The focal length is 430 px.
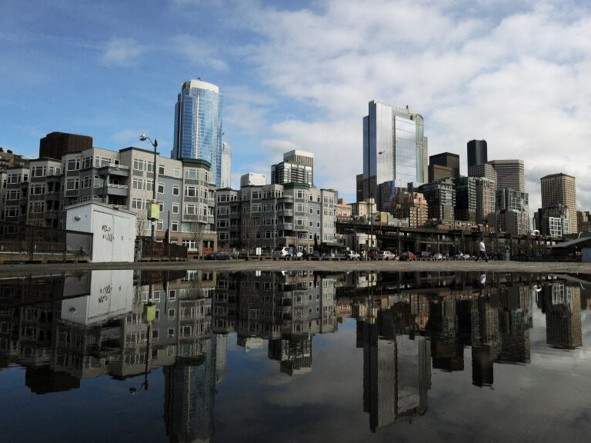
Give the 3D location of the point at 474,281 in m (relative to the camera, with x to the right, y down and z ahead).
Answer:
(8.13, 2.75, 18.65)

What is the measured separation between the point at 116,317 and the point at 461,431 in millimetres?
7025

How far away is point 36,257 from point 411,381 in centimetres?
3228

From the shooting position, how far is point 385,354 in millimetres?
5601

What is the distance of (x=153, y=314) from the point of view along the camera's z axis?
8748mm

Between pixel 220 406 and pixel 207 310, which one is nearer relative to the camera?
pixel 220 406

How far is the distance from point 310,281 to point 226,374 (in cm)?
1414

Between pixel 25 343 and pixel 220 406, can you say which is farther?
pixel 25 343

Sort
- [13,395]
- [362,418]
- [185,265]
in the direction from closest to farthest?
[362,418], [13,395], [185,265]

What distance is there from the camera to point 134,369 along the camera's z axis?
4.85 metres

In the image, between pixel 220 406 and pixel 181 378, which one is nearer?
pixel 220 406

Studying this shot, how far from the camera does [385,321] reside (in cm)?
802

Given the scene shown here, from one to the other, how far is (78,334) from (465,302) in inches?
342

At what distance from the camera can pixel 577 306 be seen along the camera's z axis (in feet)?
32.1

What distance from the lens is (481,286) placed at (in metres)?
15.9

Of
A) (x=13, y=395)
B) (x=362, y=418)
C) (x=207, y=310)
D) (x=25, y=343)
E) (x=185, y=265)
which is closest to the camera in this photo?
(x=362, y=418)

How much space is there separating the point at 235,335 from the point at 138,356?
1669mm

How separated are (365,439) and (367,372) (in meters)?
1.86

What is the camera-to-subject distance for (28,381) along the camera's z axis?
446cm

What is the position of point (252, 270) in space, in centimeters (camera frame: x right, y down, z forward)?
(-276, 325, 2852)

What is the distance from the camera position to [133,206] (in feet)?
258

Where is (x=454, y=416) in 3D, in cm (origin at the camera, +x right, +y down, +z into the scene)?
(128, 157, 332)

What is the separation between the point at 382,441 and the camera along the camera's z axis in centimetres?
292
